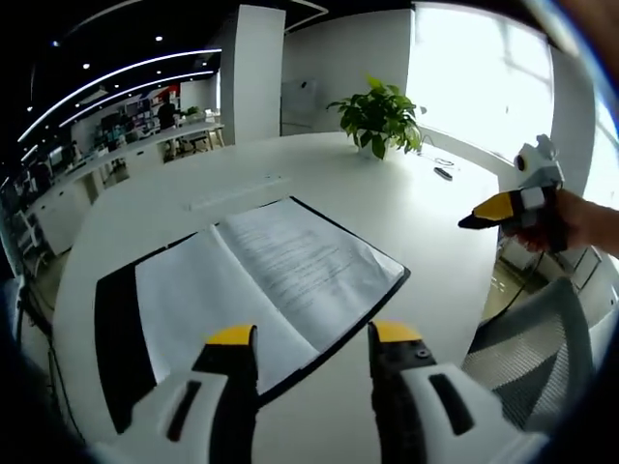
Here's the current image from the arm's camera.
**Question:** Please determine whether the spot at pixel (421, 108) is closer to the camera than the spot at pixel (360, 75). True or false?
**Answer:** true

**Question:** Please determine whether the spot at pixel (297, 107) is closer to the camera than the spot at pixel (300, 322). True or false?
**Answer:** false

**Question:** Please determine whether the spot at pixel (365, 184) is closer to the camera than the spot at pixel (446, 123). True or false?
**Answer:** true

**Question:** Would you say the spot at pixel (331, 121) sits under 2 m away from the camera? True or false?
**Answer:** false

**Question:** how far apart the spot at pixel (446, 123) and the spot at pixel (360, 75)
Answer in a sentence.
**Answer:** The straight-line distance between the spot at pixel (446, 123) and the spot at pixel (360, 75) is 1.31 m.

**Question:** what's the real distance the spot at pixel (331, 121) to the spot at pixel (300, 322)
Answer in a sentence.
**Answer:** As the crow flies, the spot at pixel (331, 121) to the spot at pixel (300, 322) is 3.11 m.

